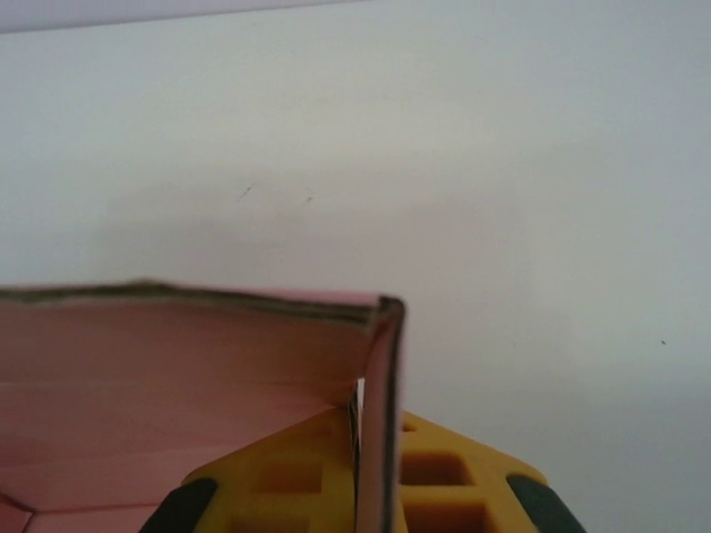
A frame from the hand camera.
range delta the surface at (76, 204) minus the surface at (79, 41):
-10 cm
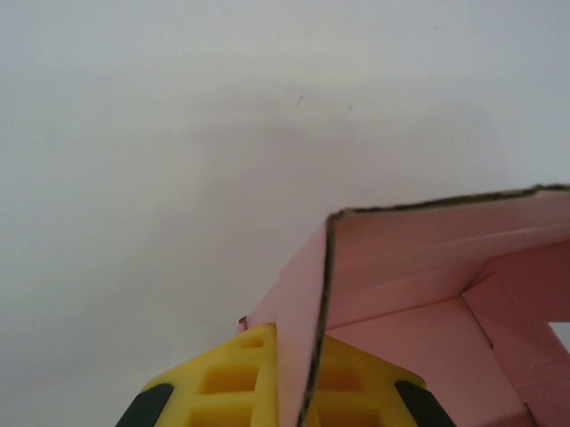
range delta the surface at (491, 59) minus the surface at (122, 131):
10 cm
